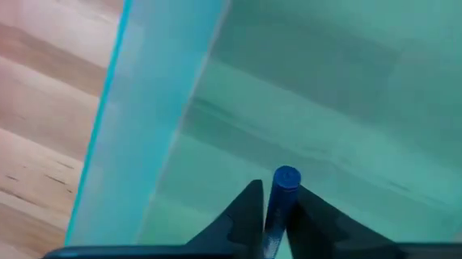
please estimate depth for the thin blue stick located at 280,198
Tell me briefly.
Close to 8.3 centimeters.

